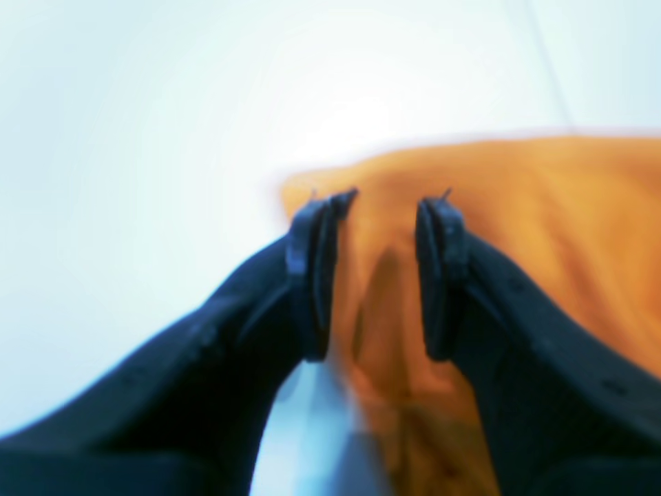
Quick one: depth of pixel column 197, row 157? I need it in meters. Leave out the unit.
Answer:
0.156
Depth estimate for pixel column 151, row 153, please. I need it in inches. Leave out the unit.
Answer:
6.3
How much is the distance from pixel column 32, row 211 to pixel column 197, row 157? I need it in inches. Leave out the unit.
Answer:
3.1
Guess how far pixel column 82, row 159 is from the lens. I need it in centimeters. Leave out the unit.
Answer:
16.7
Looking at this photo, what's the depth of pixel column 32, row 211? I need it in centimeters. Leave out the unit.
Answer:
17.4
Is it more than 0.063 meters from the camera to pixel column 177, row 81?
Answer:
Yes.
